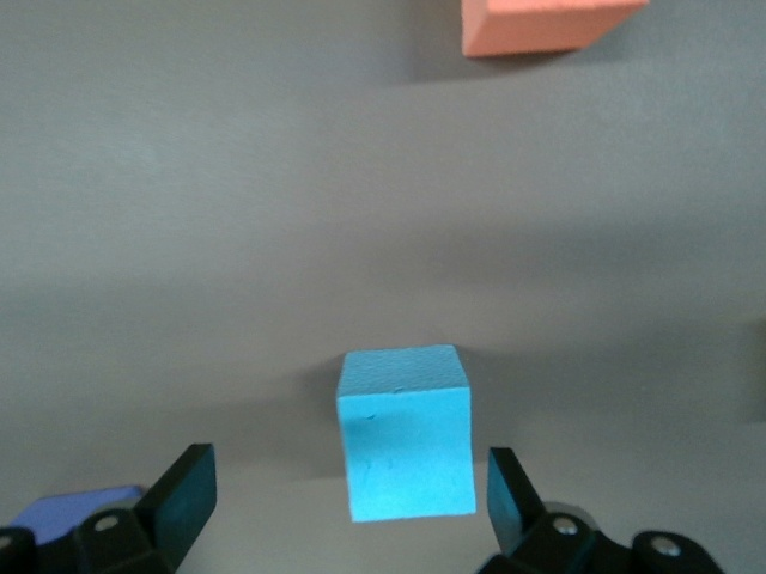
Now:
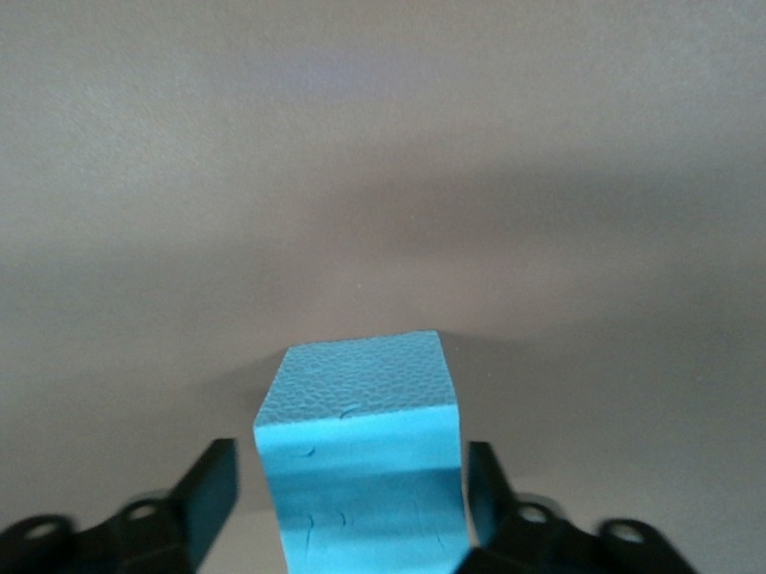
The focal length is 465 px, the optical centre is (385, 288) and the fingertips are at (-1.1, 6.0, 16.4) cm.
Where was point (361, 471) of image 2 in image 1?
[404, 431]
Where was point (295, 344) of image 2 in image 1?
[351, 351]
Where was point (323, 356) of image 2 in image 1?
[373, 359]
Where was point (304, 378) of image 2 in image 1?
[363, 371]
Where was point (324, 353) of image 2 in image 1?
[374, 357]
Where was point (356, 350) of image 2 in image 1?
[396, 356]
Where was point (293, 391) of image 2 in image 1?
[358, 378]
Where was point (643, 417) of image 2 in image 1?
[601, 416]
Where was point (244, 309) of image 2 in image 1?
[317, 323]
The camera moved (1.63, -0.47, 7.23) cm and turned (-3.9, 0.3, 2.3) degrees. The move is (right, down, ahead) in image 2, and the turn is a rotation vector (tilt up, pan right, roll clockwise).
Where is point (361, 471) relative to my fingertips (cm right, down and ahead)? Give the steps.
Match in image 1: (404, 431)
Lens distortion: small
Corrected for the turn = (404, 431) rotated by (3.9, -0.3, -2.3) degrees = (406, 396)
Disparity in y = 396 - 471 = -75 px
Pixels from centre = 396 - 288 = 108 px
Depth = (focal length * move down - pixels from centre * move ahead) / disparity = (465 * (-0.47) - 108 * 7.23) / (-75) = (-218.55 - 780.84) / (-75) = -999.39 / (-75) = 13.3 cm
Right of the camera = (x - centre x) * depth / focal length = (361 - 385) * 13.3 / 465 = -0.7 cm
Down from the camera = (y - centre y) * depth / focal length = (471 - 288) * 13.3 / 465 = 5.2 cm
From the fingertips = (right, down, depth) - fingertips = (-0.7, 5.2, 13.3) - (-1.1, 6.0, 16.4) = (0.4, -0.8, -3.1) cm
If I closed now, would that point be between the fingertips? maybe
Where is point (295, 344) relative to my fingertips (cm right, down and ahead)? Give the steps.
Match in image 1: (351, 351)
Lens distortion: small
Corrected for the turn = (351, 351) rotated by (3.9, -0.3, -2.3) degrees = (351, 320)
Disparity in x = 351 - 295 = 56 px
Pixels from centre = 351 - 385 = -34 px
Depth = (focal length * move right - pixels from centre * move ahead) / disparity = (465 * 1.63 - (-34) * 7.23) / 56 = (757.95 - (-245.82)) / 56 = 1003.77 / 56 = 17.9 cm
Right of the camera = (x - centre x) * depth / focal length = (295 - 385) * 17.9 / 465 = -3.5 cm
Down from the camera = (y - centre y) * depth / focal length = (344 - 288) * 17.9 / 465 = 2.2 cm
From the fingertips = (right, down, depth) - fingertips = (-3.5, 2.2, 17.9) - (-1.1, 6.0, 16.4) = (-2.4, -3.8, 1.5) cm
If I closed now, would that point be between the fingertips? no
